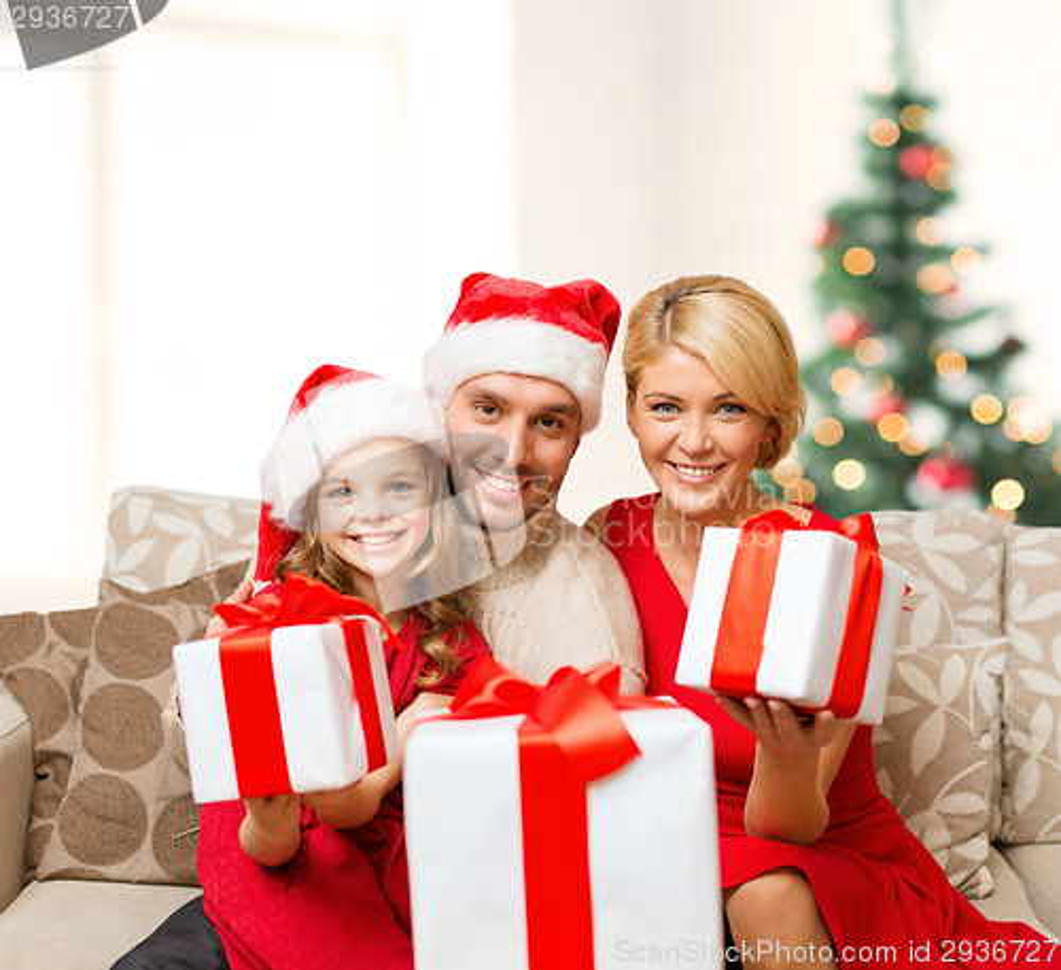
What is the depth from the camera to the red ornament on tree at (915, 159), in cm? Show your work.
Opposite edges: (916, 144), (916, 179)
Physical span across the view ≈ 10.5 cm
Span in the image = 179 - 144 = 35 px
Focal length ≈ 1090 px
Distance = focal length · physical span / span in the image = 1090 · 10.5 / 35 = 327.0 cm
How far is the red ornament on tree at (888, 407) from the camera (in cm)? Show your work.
Opposite edges: (868, 417), (905, 402)
Physical span across the view ≈ 11.7 cm
Span in the image = √((905 - 868)² + (417 - 402)²) = 40 px
Distance = focal length · physical span / span in the image = 1090 · 11.7 / 40 = 318.8 cm
